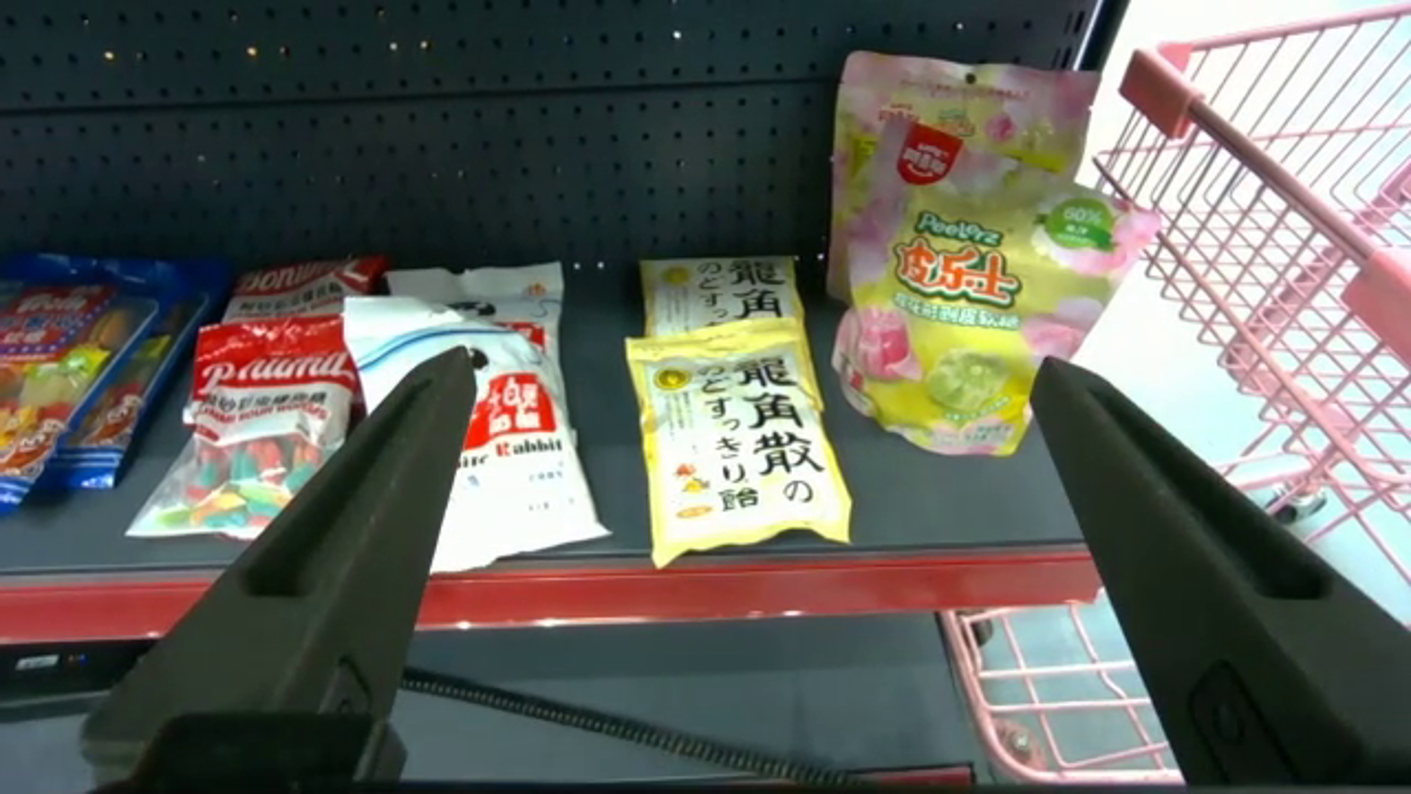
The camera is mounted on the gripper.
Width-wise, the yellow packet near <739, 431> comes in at 4 inches.
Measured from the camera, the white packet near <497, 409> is 17 inches away.
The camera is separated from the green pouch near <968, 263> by 16 inches.
